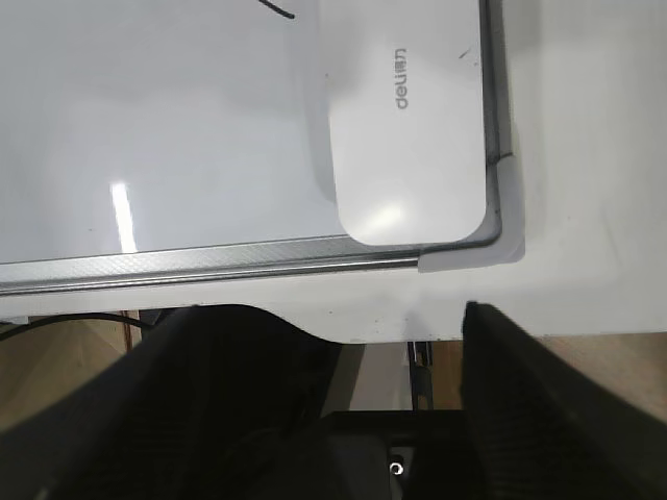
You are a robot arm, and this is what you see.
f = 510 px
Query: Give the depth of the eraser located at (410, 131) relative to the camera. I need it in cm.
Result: 20.5 cm
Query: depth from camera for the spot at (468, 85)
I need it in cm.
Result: 19.9 cm
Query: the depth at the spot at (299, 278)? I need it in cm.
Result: 27.0 cm
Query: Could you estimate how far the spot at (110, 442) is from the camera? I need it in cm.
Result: 7.3 cm
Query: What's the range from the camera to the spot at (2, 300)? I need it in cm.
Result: 29.3 cm
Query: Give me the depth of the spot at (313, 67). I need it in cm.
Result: 24.2 cm
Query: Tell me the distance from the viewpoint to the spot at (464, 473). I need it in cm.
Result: 26.1 cm
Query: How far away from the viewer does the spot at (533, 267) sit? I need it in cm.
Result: 24.8 cm
